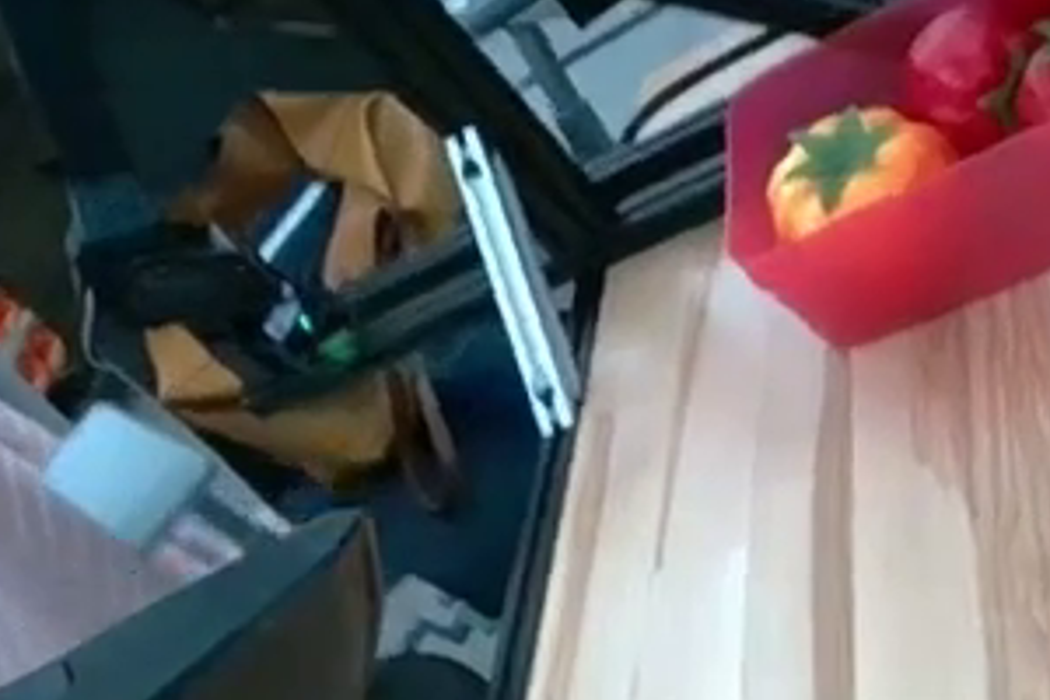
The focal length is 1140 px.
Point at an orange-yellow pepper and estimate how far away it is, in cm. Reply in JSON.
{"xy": [852, 166], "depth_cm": 43.3}
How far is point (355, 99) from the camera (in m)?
1.218
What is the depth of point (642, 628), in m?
0.438
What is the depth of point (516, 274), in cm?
55.0
